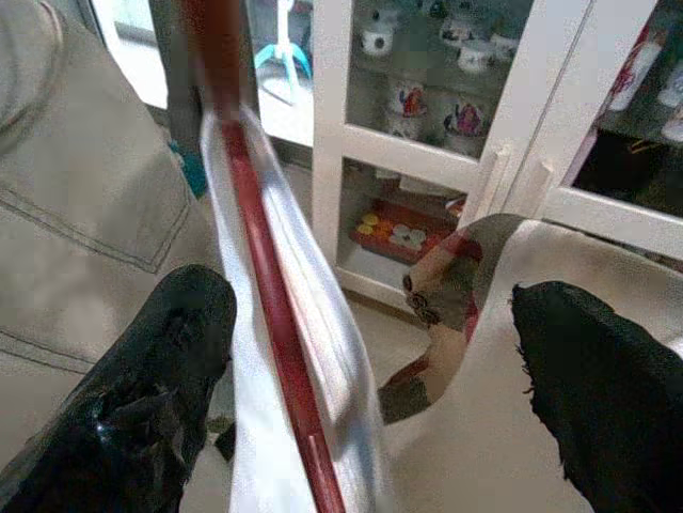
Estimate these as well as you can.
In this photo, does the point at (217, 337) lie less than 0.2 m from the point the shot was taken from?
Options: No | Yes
Yes
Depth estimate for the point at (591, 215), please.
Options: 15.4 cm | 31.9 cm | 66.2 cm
66.2 cm
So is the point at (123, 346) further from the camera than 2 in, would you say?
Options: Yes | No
Yes
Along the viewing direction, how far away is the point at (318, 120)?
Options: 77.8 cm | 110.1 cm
77.8 cm
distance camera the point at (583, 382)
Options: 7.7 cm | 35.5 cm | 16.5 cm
7.7 cm
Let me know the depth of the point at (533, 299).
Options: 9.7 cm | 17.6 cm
9.7 cm
